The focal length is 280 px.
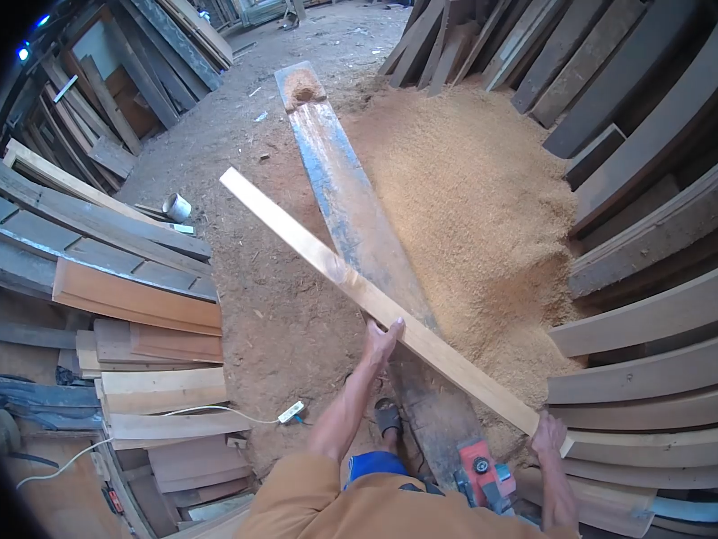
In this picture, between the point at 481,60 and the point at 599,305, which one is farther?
the point at 481,60

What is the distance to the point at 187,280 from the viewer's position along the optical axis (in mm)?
1389

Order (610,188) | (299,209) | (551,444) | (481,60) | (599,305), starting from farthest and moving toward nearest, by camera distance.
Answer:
(299,209) > (481,60) > (599,305) > (610,188) > (551,444)

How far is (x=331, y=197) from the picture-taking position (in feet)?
2.857

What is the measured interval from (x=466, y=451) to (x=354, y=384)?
394 millimetres

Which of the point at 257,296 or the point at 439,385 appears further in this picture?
the point at 257,296

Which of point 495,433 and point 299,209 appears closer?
point 495,433

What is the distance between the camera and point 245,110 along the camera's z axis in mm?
2159

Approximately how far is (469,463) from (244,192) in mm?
1012

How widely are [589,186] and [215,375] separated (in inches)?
77.13

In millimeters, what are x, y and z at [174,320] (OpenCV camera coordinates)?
(-1001, 267, 1231)

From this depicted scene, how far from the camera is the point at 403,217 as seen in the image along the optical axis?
41.48 inches

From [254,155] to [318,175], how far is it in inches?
54.70

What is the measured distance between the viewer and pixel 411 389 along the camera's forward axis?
0.677 metres

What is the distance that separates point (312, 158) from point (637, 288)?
3.883 feet

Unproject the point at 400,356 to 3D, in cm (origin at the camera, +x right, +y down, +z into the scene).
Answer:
(10.6, 22.8, 70.0)

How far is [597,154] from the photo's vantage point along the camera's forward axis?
0.561 meters

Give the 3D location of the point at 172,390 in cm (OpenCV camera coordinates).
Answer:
(-98.2, 61.1, 109.2)

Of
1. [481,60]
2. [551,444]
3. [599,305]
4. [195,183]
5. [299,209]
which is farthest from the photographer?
[195,183]

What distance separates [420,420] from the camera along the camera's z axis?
649 millimetres

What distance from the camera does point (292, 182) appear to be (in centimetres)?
175.1

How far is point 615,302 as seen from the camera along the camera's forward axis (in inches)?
24.03

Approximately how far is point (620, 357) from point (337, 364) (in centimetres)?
123.4
